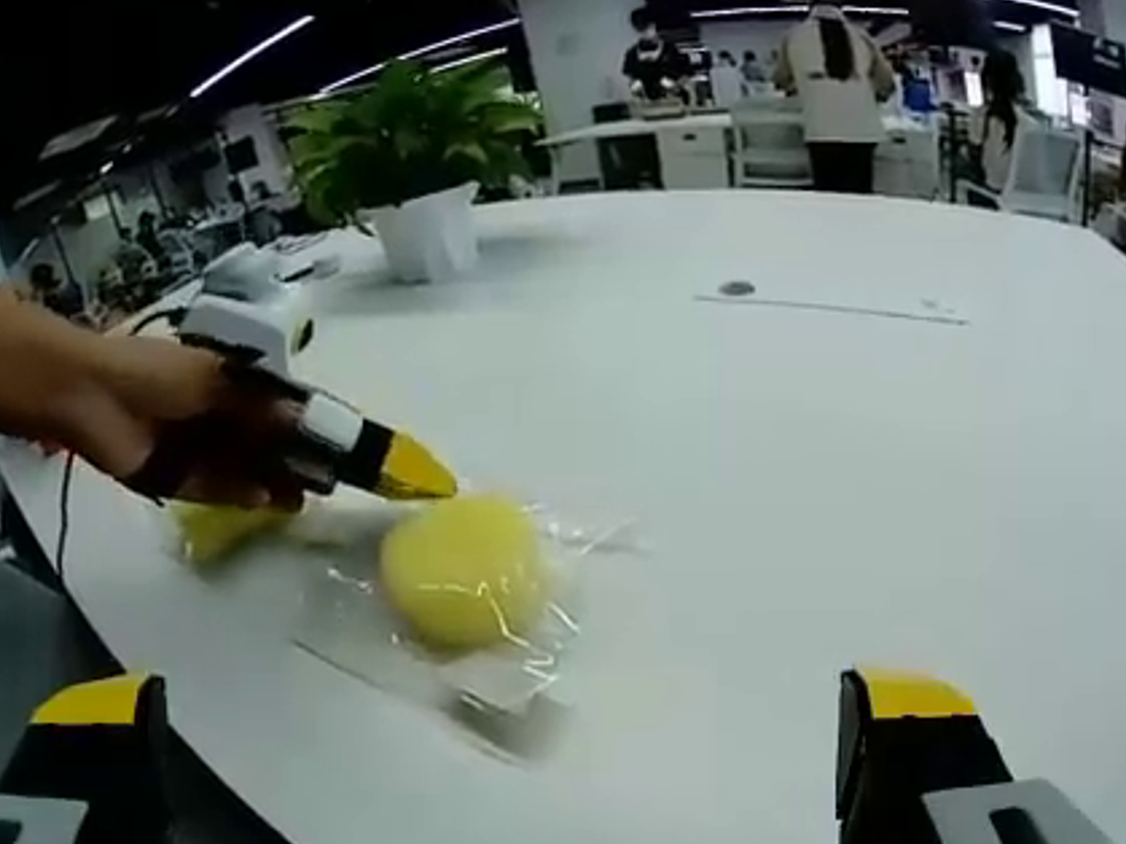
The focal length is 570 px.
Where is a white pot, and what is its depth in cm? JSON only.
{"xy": [425, 235], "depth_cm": 76.4}
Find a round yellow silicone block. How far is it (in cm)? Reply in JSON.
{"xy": [460, 565], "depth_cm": 25.4}
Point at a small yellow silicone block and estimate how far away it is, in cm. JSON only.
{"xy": [210, 530], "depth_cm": 35.3}
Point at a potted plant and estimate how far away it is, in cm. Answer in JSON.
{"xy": [401, 154], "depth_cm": 68.7}
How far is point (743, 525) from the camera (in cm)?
28.6
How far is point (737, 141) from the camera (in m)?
2.68
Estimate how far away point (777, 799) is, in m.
0.16
